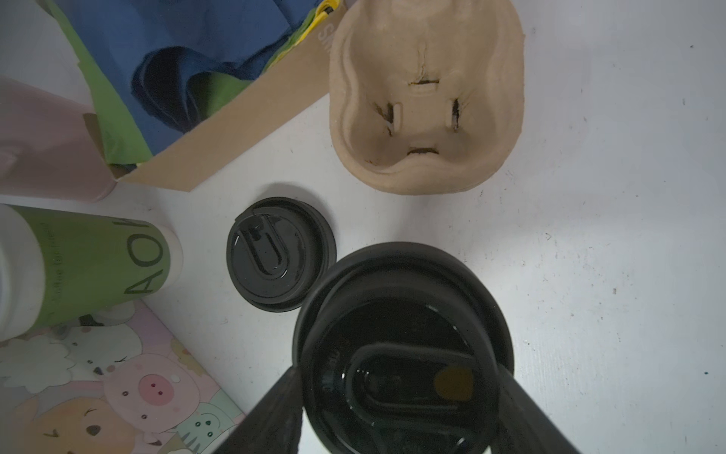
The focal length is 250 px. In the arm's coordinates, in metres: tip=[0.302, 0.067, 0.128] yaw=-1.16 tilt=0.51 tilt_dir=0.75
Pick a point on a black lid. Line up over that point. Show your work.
Black lid: at (281, 241)
Spot straight below the gripper: (388, 381)
Offset right in the picture ≈ -0.093 m
Offset up in the picture ≈ 0.047 m
Picture right, in the arm's axes = (cos(yaw), sin(yaw)) = (cos(-1.16), sin(-1.16)) = (0.399, -0.917)
Picture up, in the arm's axes = (-sin(yaw), cos(yaw)) = (0.917, 0.399)
Move = offset right × picture right + offset up × picture up = -0.093 × (0.399, -0.917) + 0.047 × (0.917, 0.399) = (0.006, 0.104) m
Target = tip + move = (0.302, 0.067) + (0.006, 0.104) = (0.308, 0.171) m
Distance to move = √(0.006² + 0.104²) = 0.104 m
Lined up to begin with (within 0.02 m)? 0.104 ≥ 0.02, so no
